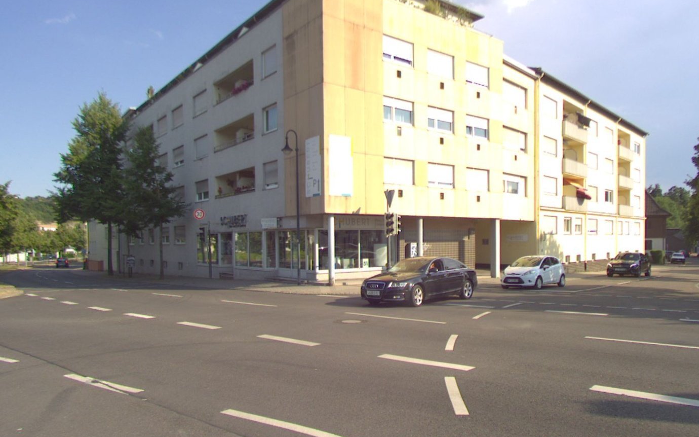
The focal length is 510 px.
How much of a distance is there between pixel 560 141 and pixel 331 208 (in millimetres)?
22168

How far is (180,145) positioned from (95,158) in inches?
426

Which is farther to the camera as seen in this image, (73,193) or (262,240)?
(73,193)

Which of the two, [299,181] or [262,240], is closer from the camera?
[299,181]

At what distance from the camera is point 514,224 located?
112ft

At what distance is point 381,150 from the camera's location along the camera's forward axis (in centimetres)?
2342

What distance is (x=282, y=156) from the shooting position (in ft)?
81.0

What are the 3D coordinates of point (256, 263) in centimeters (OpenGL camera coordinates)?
(-550, -259, -3006)

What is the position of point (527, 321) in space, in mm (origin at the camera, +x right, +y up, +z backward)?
(3914, -2192, -10866)

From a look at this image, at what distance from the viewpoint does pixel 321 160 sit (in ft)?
71.1

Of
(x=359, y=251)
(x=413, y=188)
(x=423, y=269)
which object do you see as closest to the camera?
(x=423, y=269)

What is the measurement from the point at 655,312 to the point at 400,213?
43.5 feet

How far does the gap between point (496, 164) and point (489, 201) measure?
2.21 meters

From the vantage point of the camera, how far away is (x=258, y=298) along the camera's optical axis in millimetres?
18270

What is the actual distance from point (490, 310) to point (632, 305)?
427 centimetres

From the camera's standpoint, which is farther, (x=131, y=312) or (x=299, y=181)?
(x=299, y=181)

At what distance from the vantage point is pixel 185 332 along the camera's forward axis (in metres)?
9.88

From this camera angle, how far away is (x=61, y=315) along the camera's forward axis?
13.7 metres

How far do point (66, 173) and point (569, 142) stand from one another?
4104 centimetres

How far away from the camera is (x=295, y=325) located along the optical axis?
1052cm

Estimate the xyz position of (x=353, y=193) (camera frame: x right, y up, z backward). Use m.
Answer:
(0.18, 1.07, -22.44)

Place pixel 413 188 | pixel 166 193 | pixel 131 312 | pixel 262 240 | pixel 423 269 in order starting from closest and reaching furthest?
pixel 131 312, pixel 423 269, pixel 413 188, pixel 262 240, pixel 166 193

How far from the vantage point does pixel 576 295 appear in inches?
675
